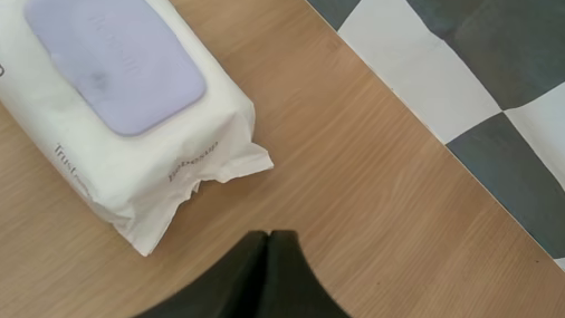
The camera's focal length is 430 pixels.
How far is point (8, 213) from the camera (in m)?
0.285
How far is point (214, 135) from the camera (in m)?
0.288
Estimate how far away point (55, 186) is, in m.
0.300
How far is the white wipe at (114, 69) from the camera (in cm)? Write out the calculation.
True size ≈ 12.2 cm
Edge pixels: (31, 137), (180, 17)
Size in pixels = √((180 - 31)² + (137 - 17)²) = 191 px
Distance from the camera = focal length × true size / size in pixels = 430 × 12.2 / 191 = 27.5 cm
